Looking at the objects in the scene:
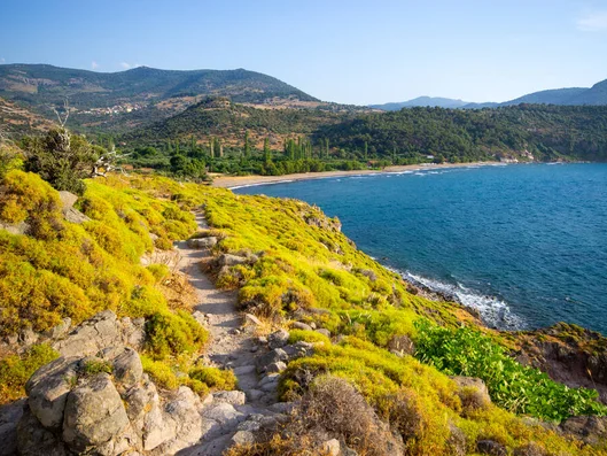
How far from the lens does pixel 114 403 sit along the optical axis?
5252 mm

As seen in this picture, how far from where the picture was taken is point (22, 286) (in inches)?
332

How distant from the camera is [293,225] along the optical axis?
1345 inches

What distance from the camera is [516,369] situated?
400 inches

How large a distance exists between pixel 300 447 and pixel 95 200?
1295 centimetres

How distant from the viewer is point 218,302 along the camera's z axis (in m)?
13.5

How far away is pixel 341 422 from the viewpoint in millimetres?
5475

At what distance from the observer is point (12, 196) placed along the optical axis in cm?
1022

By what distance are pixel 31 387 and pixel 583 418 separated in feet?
32.3

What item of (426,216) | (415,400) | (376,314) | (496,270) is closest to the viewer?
(415,400)

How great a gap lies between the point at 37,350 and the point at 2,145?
254 inches

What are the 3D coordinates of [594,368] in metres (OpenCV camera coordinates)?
(18.83, 9.06, 23.82)

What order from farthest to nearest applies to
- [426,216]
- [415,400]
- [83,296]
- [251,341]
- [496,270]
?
[426,216]
[496,270]
[251,341]
[83,296]
[415,400]

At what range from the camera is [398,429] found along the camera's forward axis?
6.27 metres

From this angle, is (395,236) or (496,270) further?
(395,236)

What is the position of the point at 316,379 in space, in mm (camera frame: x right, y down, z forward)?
(232, 2782, 6752)

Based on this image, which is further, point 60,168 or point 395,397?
point 60,168

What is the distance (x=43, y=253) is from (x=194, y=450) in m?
6.99

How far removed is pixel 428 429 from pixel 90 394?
5296mm

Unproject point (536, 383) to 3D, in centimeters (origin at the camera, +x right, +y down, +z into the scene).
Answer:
(644, 429, 1019)

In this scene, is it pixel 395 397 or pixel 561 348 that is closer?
pixel 395 397

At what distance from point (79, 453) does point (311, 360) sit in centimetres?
445

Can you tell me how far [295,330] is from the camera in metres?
10.8
